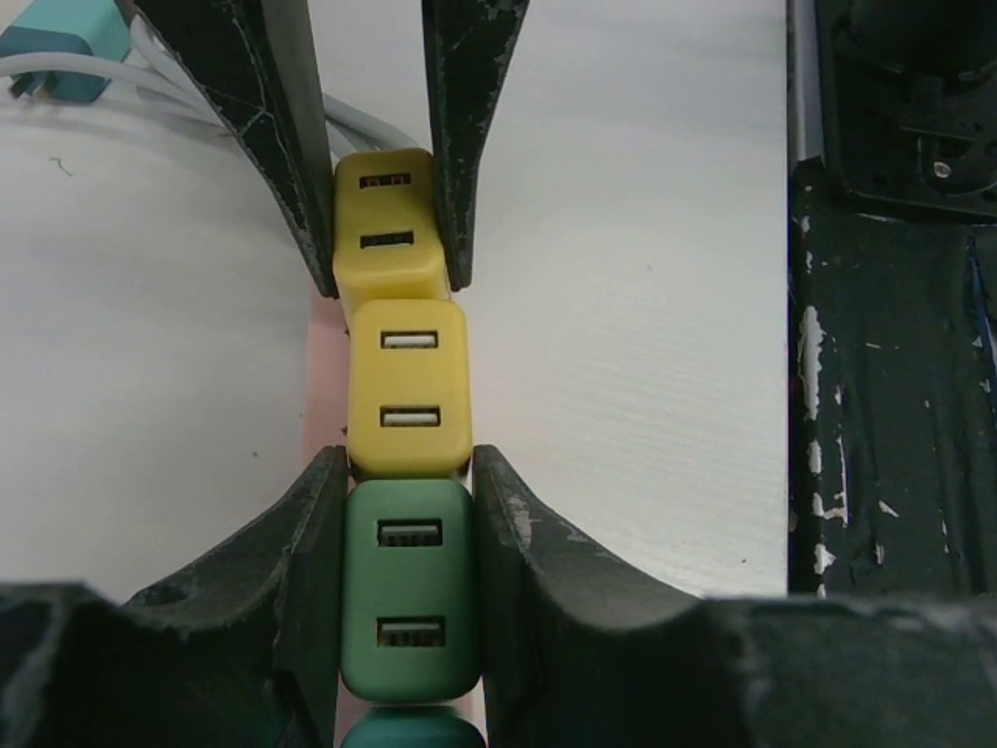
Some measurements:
[request] Does the dark teal plug seen at (92, 35) appear on the left or right relative to the tool tip? Reply in plain English.
[reply] Compared with the jaws, the dark teal plug seen at (92, 35) is off to the left.
[request] What about the yellow plug seen at (408, 390), within 1.2 inches of the jaw tips?
[reply] yep
[request] Along the gripper's forward direction, how far do the fingertips have left to the dark teal plug seen at (92, 35)? Reply in plain English.
[reply] The dark teal plug seen at (92, 35) lies ahead of the gripper tips, along the gripper axis, by 9.1 inches.
